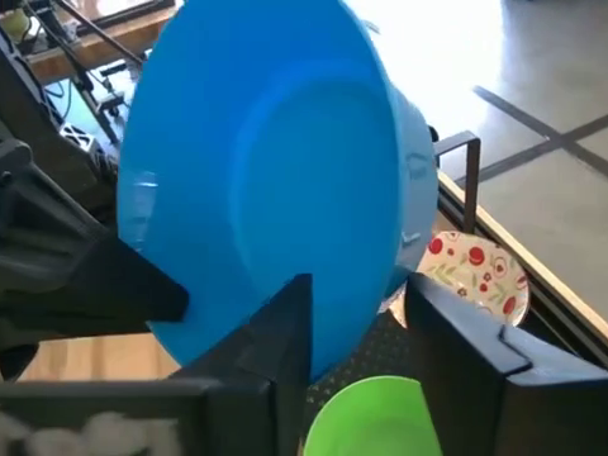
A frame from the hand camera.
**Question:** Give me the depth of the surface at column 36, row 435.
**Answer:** I'd say 3.8 centimetres.

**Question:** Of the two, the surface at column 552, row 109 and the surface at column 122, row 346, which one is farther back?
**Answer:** The surface at column 552, row 109 is the farther one.

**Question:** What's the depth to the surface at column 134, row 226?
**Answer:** Around 15.3 centimetres.

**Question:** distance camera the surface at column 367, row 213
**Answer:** Maybe 12.9 centimetres.

